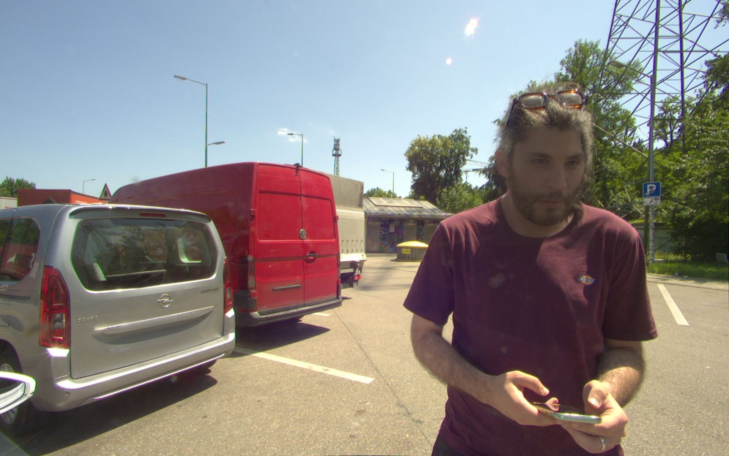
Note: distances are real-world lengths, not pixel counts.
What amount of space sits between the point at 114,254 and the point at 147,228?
34 centimetres

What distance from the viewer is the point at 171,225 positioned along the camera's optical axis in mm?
3531

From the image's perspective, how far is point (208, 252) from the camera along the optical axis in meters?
3.86

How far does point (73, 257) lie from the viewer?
9.13ft

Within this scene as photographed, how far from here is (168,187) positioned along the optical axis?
245 inches

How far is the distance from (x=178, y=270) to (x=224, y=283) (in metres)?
0.62

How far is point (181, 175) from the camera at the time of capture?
6017 mm

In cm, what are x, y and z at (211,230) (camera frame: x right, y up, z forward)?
(-160, 5, 388)

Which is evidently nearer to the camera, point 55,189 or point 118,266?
point 118,266

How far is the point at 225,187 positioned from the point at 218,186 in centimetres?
19

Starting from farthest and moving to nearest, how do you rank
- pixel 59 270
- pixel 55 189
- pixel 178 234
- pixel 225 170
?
pixel 55 189, pixel 225 170, pixel 178 234, pixel 59 270

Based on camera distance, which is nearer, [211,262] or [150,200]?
[211,262]

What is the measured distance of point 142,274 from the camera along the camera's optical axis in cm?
314

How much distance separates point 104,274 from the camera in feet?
10.4

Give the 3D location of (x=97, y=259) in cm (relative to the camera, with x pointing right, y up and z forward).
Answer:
(-221, -19, 308)

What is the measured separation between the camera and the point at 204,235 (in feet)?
12.7

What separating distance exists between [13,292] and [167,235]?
1.58 m

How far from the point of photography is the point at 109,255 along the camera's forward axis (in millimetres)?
3276

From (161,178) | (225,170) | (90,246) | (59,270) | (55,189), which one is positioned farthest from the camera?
(55,189)

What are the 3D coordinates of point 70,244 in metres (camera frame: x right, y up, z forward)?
(-2.21, -0.07, 2.79)

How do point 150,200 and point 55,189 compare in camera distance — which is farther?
point 55,189

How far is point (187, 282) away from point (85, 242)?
2.93 feet

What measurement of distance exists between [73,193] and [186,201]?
20.7 m
